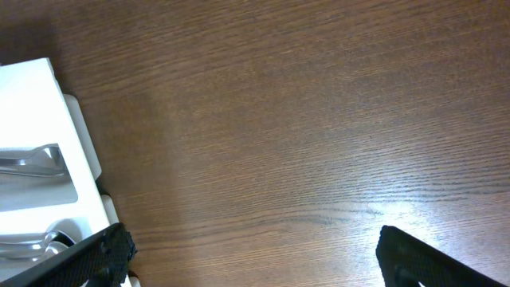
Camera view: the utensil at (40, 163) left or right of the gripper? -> left
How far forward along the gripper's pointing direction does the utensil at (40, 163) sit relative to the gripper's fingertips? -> 6.0 in
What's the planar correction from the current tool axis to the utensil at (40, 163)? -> left: 8.5 in and down: 2.2 in
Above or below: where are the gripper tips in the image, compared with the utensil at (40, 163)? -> below
